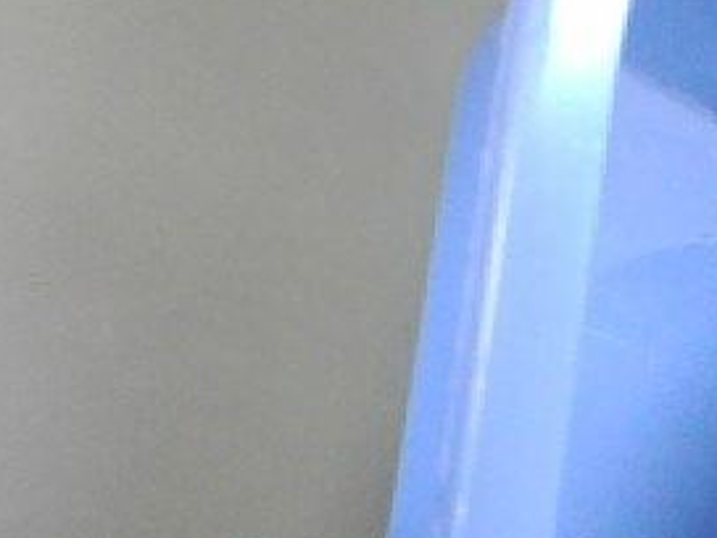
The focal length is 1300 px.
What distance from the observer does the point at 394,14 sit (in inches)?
51.17

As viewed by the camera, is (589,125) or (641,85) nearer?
(589,125)

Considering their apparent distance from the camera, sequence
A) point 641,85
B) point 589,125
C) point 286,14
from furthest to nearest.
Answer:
point 286,14 > point 641,85 > point 589,125

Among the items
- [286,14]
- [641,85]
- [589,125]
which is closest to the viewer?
[589,125]

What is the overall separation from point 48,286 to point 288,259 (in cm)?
23.1

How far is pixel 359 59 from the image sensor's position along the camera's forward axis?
128.4 cm

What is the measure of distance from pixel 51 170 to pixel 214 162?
149 mm

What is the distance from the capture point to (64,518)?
1.18 m

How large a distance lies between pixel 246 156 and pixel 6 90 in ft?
0.73

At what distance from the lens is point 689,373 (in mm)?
193

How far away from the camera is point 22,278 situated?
3.739 ft

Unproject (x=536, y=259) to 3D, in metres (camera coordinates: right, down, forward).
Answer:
(0.014, -0.001, 0.099)

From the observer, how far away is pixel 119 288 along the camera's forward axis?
1.19m

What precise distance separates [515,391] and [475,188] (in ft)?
0.10

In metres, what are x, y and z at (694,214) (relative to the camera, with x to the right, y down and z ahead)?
(0.050, -0.008, 0.191)

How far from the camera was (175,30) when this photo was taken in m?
1.18

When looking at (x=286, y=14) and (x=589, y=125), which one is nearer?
(x=589, y=125)

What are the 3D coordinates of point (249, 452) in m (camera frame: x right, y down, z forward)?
(-0.105, 0.178, 1.268)

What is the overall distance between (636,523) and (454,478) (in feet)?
0.29

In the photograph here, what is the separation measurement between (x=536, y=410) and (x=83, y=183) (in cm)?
109.1

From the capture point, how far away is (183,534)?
4.121 feet

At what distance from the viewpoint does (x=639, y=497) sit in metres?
0.19
